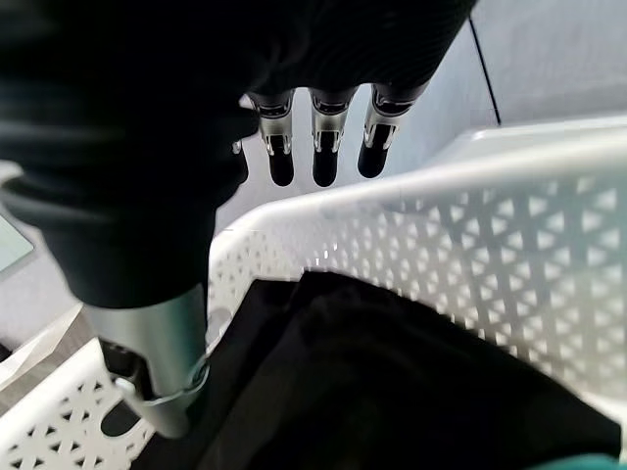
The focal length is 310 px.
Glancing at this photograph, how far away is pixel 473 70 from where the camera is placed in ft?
1.72

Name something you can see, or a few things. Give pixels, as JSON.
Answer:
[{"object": "black garment", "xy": [392, 372]}]

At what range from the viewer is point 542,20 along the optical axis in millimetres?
410

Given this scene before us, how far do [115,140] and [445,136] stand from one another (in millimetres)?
725

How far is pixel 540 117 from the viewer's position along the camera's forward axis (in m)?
0.49

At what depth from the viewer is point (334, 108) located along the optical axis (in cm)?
14.5

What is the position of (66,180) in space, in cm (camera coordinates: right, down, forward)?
(-4.1, -1.2, 5.5)

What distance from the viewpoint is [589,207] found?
0.519 feet

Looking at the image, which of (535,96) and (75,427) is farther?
(535,96)

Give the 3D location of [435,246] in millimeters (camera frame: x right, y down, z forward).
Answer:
(96, -2, 216)

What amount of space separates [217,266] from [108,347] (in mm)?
204

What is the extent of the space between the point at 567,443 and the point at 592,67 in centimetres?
50.0

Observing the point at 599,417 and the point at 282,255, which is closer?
the point at 599,417

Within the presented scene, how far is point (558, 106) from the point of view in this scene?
45.6 cm

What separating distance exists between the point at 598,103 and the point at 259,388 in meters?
0.57

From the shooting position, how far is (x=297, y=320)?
23.2cm

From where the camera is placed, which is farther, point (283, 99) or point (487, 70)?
point (487, 70)

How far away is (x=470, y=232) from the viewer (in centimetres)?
19.8
